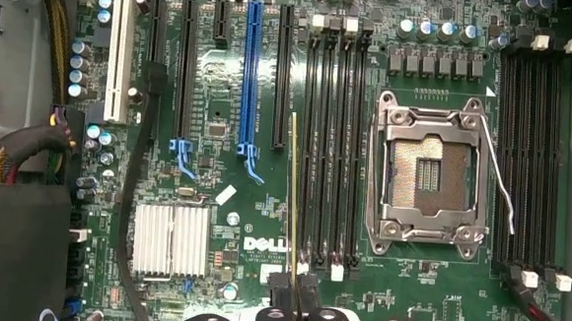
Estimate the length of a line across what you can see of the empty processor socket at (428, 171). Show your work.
Physical span ≈ 8.3 cm
Edge pixels: (425, 242), (432, 109)
Span in the image = √((432 − 425)² + (242 − 109)²) = 133 px
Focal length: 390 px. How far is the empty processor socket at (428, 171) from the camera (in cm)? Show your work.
Depth = focal length × physical span ÷ span in the image = 390 × 8.3 ÷ 133 = 24.3 cm
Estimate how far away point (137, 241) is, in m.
0.24
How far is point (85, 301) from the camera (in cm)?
24.3
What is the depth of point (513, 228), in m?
0.24
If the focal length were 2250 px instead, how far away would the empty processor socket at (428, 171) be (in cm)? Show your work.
Depth = focal length × physical span ÷ span in the image = 2250 × 8.3 ÷ 133 = 140.4 cm
